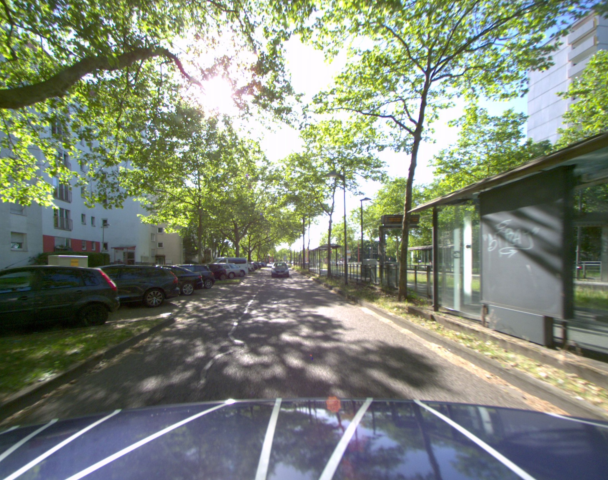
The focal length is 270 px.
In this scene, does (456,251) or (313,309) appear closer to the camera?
(456,251)

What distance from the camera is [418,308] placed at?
785cm

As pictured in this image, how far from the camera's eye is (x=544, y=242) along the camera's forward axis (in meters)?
3.72

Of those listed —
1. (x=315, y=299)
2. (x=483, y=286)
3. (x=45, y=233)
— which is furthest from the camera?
(x=45, y=233)

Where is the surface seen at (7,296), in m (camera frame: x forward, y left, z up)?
(5.55, 6.97, -1.32)

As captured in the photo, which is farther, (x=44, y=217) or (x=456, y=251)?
(x=44, y=217)

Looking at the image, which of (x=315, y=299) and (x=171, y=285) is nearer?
(x=171, y=285)

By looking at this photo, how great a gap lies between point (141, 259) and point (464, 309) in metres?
33.4

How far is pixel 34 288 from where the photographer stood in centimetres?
499

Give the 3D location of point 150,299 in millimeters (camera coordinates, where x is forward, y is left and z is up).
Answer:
(8621, 5337, -2068)

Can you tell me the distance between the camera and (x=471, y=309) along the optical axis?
6.14 metres

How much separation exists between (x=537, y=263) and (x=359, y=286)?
1042 cm

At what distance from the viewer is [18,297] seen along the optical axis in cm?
570

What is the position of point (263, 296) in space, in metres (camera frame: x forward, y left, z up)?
(12.47, 2.00, -2.75)

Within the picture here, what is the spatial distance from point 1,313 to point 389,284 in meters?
11.0

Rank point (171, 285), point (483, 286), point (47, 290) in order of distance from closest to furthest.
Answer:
point (483, 286)
point (47, 290)
point (171, 285)

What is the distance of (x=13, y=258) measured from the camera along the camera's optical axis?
694 inches

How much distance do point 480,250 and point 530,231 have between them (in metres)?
0.86

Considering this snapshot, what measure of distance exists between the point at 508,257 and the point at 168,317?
8213mm

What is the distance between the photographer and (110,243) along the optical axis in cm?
2925

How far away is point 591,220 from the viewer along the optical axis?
1348cm

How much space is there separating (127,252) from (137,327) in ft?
87.4

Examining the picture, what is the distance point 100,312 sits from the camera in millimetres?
5824
